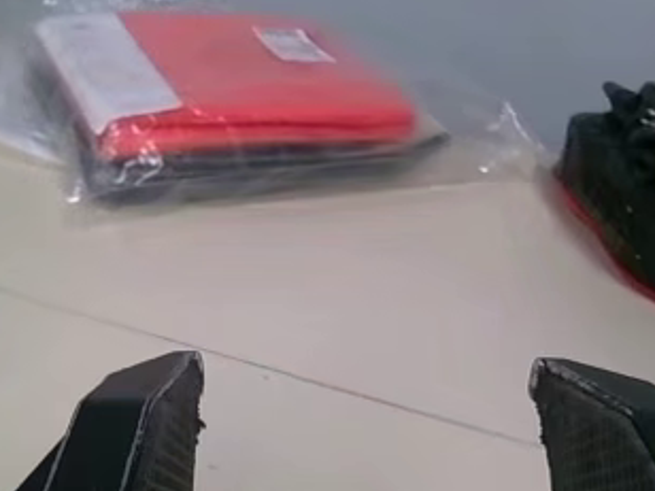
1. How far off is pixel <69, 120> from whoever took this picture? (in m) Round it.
Around 0.48 meters.
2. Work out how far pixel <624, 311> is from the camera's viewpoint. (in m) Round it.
Around 0.42 meters.
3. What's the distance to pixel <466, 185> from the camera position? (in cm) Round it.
Around 53 centimeters.
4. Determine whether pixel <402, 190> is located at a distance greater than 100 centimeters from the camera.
No.
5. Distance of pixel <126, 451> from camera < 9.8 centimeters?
Yes.
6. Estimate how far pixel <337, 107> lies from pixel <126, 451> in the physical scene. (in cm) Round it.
Around 46 centimeters.
